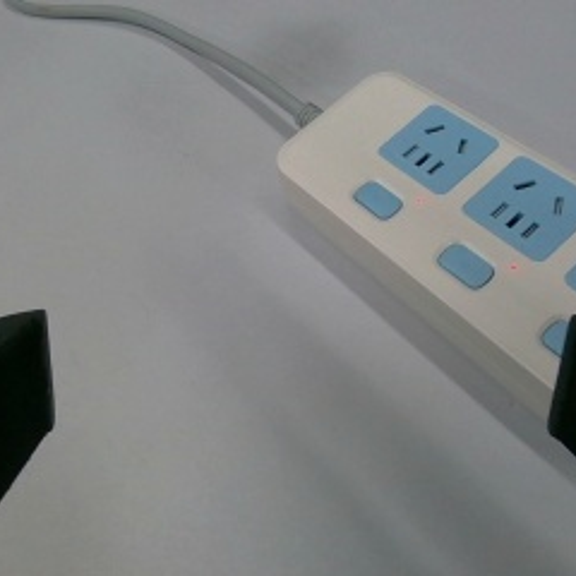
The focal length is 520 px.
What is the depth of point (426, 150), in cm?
20.5
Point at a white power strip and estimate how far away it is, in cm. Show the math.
Pixel: (502, 246)
Edges: (459, 347), (561, 170)
Size in the image = √((561 − 459)² + (347 − 170)²) = 204 px
Real size ≈ 7.4 cm
Depth = focal length × real size / size in the image = 520 × 7.4 / 204 = 18.9 cm
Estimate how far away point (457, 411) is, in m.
0.185
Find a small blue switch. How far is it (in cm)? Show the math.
Pixel: (469, 267)
Edges: (447, 250), (486, 281)
Size in the image = √((486 − 447)² + (281 − 250)²) = 50 px
Real size ≈ 1.7 cm
Depth = focal length × real size / size in the image = 520 × 1.7 / 50 = 17.7 cm
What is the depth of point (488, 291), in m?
0.175
